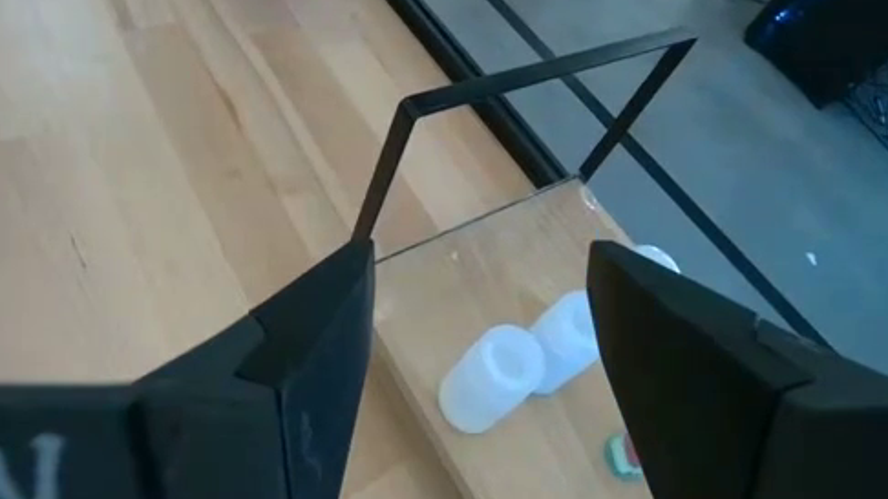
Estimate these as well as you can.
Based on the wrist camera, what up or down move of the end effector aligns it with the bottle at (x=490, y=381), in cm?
down by 12.0 centimetres
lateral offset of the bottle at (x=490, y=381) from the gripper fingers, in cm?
right by 1.8 centimetres
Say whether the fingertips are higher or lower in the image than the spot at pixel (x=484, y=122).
lower
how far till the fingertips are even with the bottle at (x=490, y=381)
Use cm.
about 11.5 centimetres
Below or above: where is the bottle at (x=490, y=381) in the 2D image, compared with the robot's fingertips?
below
